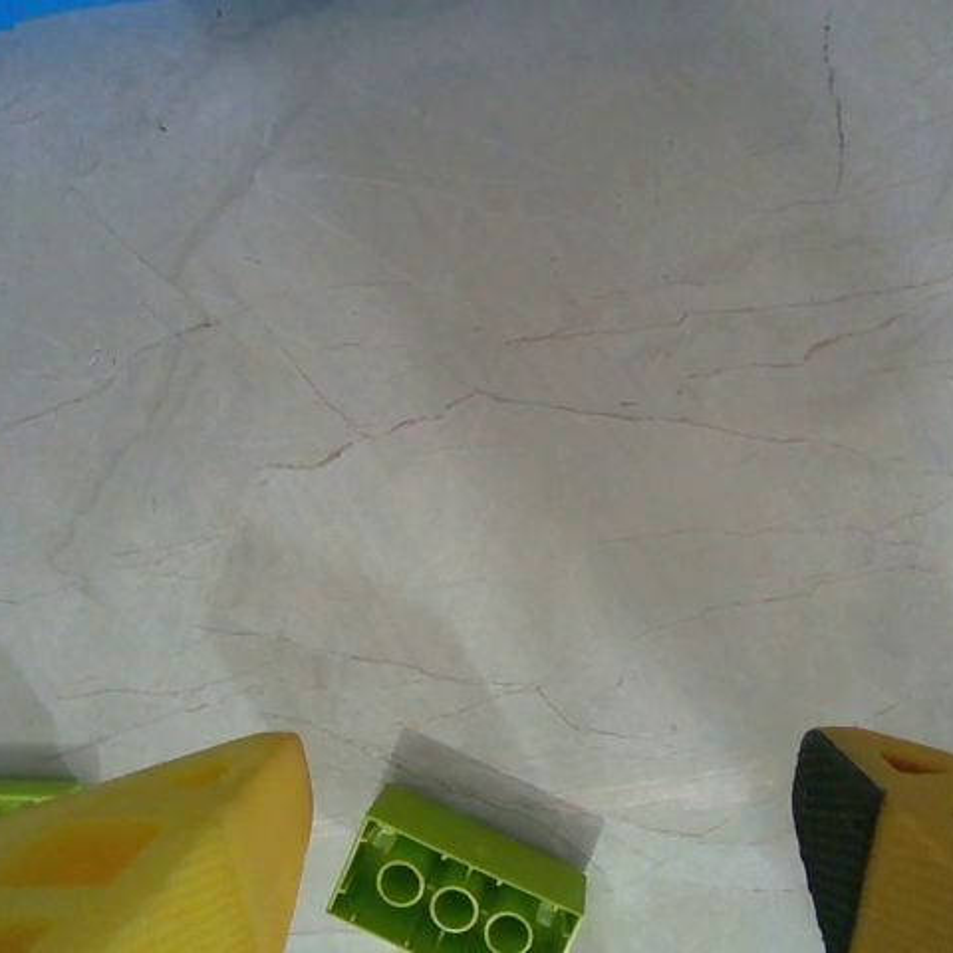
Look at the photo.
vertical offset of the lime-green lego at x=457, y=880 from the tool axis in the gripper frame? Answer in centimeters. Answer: down 11.8
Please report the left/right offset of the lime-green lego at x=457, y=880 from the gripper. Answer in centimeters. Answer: left 2.4
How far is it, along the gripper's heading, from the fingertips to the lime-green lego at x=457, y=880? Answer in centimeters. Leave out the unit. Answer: 7.3
